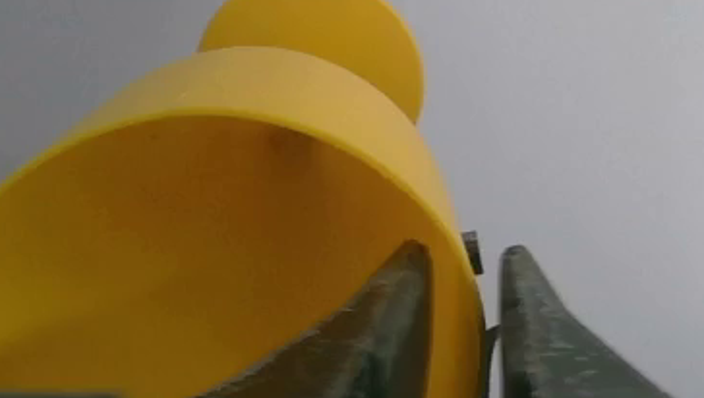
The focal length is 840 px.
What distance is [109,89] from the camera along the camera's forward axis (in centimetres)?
73.1

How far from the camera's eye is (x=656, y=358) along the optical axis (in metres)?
0.66

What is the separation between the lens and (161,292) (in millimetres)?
210

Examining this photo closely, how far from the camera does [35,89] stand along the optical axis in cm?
73.9

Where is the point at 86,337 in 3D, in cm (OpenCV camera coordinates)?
(-5.7, 3.0, 19.6)

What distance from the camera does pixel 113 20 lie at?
0.73 meters

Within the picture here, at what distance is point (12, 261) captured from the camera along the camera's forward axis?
0.18 metres

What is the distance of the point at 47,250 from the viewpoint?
0.19 m

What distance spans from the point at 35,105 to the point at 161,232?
575mm

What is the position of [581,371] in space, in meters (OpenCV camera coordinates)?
(0.025, 0.019, 0.088)

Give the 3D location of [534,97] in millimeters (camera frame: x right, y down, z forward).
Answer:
(154, -85, 682)

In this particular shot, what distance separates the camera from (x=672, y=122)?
2.186 feet

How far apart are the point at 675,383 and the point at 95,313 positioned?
1.869ft

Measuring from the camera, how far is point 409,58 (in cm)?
27.2

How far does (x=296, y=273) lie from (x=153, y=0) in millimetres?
556

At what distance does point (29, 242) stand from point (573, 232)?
547 mm

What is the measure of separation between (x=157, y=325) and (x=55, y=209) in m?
0.04
